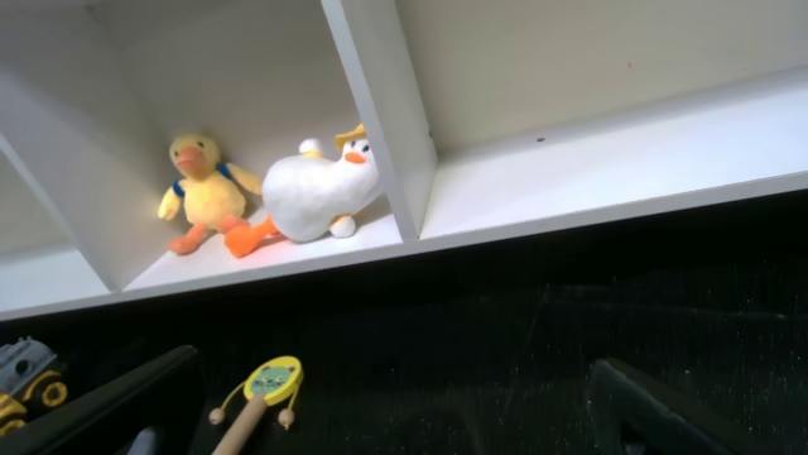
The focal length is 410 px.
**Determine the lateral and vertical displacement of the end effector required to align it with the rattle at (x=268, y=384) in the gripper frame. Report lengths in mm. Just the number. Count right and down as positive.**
(-114, 199)

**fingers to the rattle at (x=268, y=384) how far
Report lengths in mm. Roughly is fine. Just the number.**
282

